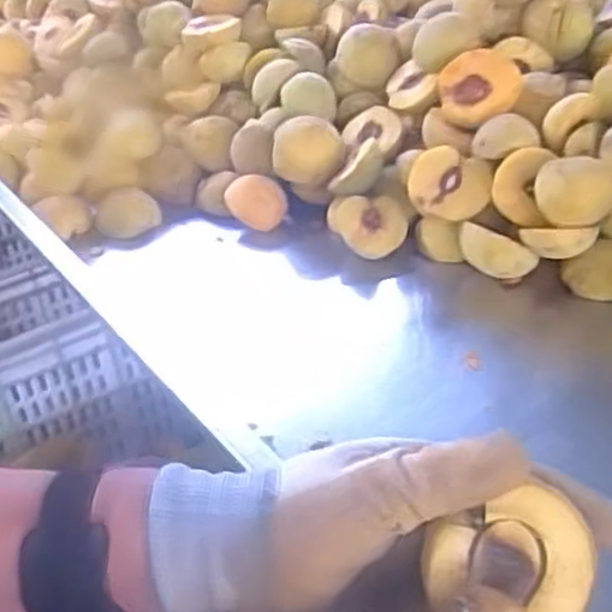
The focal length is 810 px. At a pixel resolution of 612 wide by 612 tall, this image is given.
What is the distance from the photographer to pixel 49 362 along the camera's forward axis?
92.1 centimetres

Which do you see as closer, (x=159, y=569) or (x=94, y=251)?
(x=159, y=569)

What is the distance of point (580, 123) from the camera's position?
73.3 cm

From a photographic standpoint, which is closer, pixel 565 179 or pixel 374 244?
pixel 565 179

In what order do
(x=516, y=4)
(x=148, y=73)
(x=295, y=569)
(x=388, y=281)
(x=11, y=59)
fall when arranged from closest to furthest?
(x=295, y=569) → (x=388, y=281) → (x=516, y=4) → (x=148, y=73) → (x=11, y=59)

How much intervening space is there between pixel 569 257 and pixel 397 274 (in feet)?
0.490

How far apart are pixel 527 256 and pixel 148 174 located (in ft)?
1.357

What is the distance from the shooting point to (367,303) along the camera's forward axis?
0.726 meters

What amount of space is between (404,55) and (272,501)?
0.665 metres

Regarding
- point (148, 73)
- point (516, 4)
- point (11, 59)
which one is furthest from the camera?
point (11, 59)

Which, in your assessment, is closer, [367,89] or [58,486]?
[58,486]

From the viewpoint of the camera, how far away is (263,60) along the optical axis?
0.927 m

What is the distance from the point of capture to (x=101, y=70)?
1.042m

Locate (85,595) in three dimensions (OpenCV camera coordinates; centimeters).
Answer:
(-8.6, 11.3, 31.2)

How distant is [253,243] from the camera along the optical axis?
0.816m

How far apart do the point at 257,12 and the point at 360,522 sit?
33.77 inches

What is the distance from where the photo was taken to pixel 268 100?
898 millimetres

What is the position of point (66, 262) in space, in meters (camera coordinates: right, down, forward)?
(-0.219, -0.040, 0.733)

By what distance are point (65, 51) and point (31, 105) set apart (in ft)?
0.331

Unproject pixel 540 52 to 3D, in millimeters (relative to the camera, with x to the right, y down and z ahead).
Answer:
(243, -265, 856)

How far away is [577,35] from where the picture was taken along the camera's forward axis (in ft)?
2.850

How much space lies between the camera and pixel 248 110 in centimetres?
90.2

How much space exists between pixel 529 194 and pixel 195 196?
0.349m
